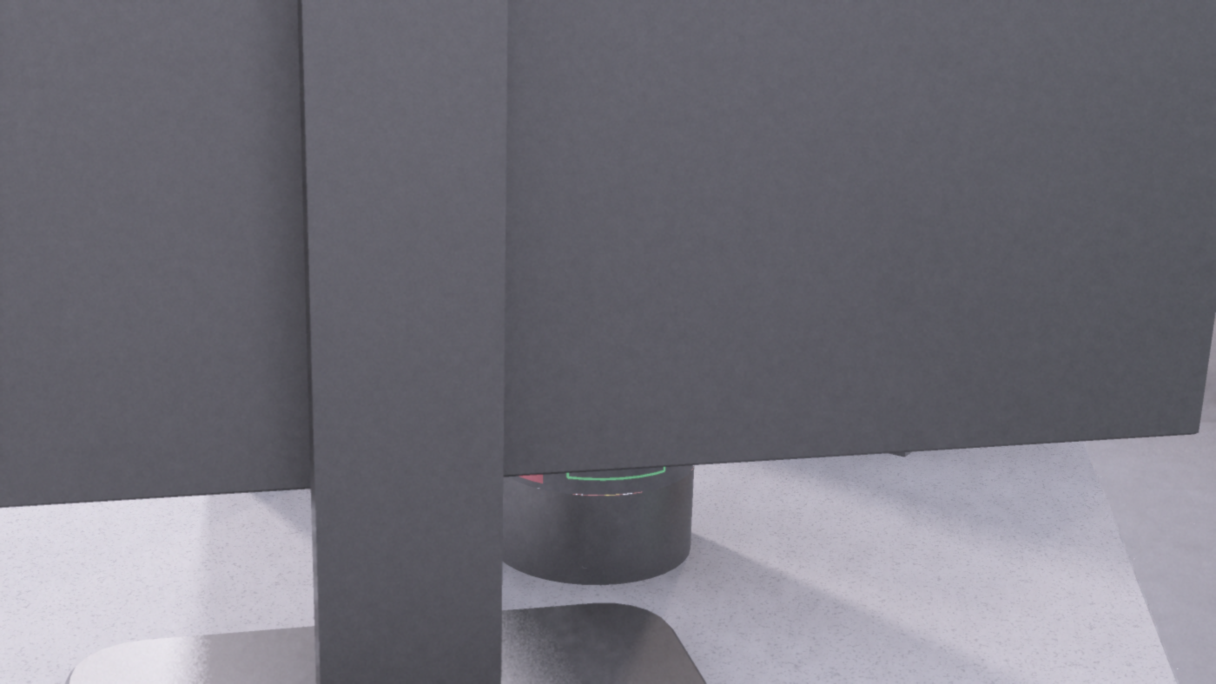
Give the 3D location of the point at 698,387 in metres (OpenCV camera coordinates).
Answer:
(0.029, 0.015, 0.497)

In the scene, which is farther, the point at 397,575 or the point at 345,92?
the point at 397,575

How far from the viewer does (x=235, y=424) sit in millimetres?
464

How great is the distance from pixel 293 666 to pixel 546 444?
0.455 feet

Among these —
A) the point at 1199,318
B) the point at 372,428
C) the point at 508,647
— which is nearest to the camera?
the point at 372,428

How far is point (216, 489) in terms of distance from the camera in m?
0.47

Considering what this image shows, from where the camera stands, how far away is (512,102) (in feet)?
1.50

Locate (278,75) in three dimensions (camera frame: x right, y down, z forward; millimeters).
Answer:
(-93, -75, 439)

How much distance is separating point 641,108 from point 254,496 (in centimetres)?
34.7

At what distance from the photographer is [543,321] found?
1.570 feet

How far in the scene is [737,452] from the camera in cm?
50.7

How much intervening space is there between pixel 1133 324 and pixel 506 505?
26.6 centimetres

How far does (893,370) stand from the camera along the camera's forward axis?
20.16 inches

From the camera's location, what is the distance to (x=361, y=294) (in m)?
0.43

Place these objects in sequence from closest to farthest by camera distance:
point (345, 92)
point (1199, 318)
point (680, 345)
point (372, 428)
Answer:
point (345, 92), point (372, 428), point (680, 345), point (1199, 318)

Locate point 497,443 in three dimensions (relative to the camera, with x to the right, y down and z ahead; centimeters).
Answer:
(-3.3, 3.0, 45.7)

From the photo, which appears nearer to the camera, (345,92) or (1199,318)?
(345,92)

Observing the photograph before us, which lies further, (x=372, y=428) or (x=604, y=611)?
(x=604, y=611)

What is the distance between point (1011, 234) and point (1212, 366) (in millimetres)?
2828

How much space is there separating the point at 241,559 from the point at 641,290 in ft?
0.88

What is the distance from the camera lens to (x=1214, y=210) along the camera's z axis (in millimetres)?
525

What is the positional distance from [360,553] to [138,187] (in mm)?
123

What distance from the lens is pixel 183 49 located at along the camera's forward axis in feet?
1.42
